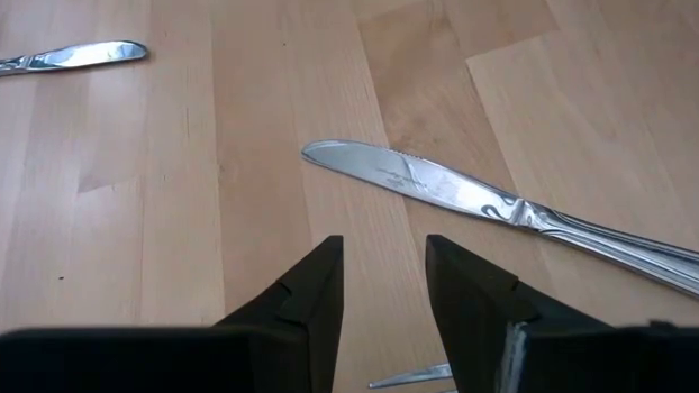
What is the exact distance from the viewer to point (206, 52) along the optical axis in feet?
0.760

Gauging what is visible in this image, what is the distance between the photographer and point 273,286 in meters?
0.073

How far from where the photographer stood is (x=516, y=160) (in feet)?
0.517

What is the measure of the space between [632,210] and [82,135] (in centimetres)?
30.1

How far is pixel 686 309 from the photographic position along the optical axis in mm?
125

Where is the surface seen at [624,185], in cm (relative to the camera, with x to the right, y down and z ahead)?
(10.9, -0.4, 14.3)

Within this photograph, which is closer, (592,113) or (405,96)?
(592,113)

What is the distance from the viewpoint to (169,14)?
0.255m

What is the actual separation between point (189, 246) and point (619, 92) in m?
0.213

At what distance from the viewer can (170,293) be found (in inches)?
7.02

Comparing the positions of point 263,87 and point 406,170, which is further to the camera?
point 263,87

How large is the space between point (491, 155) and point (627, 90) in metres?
0.064

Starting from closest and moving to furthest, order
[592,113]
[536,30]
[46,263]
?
1. [592,113]
2. [536,30]
3. [46,263]

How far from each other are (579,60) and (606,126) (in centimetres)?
3.6

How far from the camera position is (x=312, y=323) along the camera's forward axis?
0.061 metres

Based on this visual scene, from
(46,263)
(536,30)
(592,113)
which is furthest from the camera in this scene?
(46,263)

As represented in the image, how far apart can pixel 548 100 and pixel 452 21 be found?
0.219 feet

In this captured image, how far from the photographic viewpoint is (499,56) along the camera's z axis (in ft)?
0.581

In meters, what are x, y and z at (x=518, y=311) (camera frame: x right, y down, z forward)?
(0.029, 0.020, 0.062)

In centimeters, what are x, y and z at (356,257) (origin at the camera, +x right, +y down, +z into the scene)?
(0.3, 2.7, 16.1)

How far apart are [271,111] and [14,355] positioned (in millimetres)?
179

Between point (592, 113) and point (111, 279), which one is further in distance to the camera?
point (111, 279)

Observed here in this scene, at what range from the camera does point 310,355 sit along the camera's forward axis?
6.0cm
